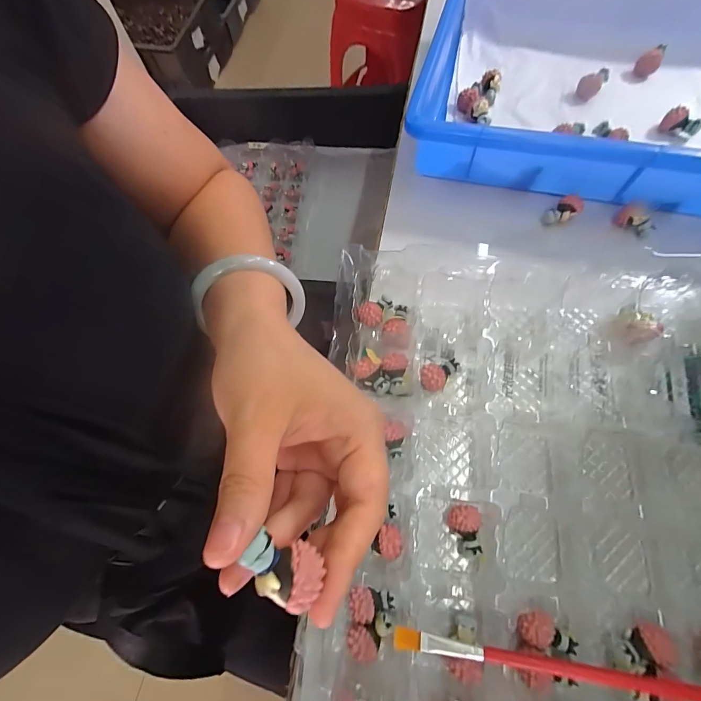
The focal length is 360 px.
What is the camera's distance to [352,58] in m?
1.167

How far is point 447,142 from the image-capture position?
0.296 meters

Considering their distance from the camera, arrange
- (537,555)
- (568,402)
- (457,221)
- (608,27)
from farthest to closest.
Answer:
1. (608,27)
2. (457,221)
3. (568,402)
4. (537,555)

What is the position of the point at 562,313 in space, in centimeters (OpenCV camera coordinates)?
(16.4, -2.8, 28.9)

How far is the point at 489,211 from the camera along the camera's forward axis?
33.9 centimetres

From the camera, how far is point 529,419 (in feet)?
0.850

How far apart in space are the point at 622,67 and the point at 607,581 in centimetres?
46.6

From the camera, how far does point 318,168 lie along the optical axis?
76.6 cm

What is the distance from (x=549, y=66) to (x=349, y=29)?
97.0 cm

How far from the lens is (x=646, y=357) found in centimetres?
26.8

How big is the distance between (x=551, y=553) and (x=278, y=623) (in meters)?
0.254

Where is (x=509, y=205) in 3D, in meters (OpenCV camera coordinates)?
(0.142, -0.131, 0.336)

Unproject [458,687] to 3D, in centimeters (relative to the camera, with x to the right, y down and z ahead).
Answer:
(5.9, 18.5, 19.7)

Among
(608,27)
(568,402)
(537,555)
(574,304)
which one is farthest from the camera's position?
(608,27)

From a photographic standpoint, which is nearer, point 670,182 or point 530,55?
point 670,182

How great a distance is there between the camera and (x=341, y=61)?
1.188 metres

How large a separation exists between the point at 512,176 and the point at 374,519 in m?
0.321

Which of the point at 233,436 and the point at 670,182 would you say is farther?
the point at 670,182

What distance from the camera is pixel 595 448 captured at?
0.822 feet

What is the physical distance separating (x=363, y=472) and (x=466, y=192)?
0.308 m

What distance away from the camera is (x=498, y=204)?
1.112 ft

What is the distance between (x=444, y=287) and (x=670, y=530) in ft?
0.710
